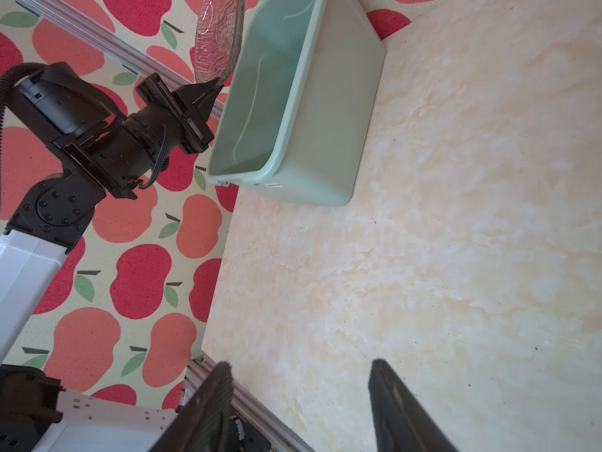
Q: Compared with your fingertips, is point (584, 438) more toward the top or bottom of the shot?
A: bottom
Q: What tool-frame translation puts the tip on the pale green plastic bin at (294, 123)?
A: left 0.003 m, up 0.040 m and forward 0.315 m
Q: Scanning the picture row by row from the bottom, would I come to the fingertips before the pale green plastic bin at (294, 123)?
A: yes
